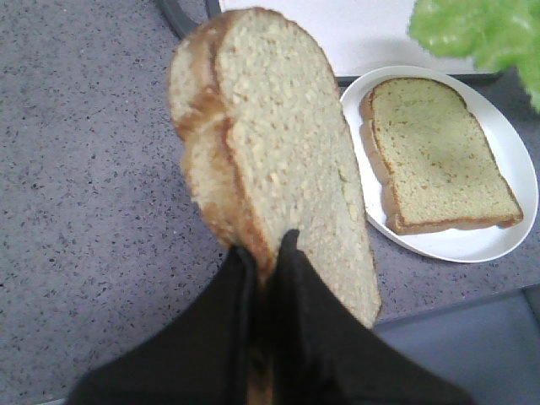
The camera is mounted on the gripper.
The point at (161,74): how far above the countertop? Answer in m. It's 0.000 m up.
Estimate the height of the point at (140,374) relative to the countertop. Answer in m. It's 0.205 m up.
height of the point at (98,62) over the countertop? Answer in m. Its height is 0.000 m.
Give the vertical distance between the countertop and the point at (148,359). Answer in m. Its height is 0.200 m.
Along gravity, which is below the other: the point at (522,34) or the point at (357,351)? The point at (522,34) is lower.
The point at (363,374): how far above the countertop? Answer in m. It's 0.209 m up.
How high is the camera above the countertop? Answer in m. The camera is at 0.271 m.
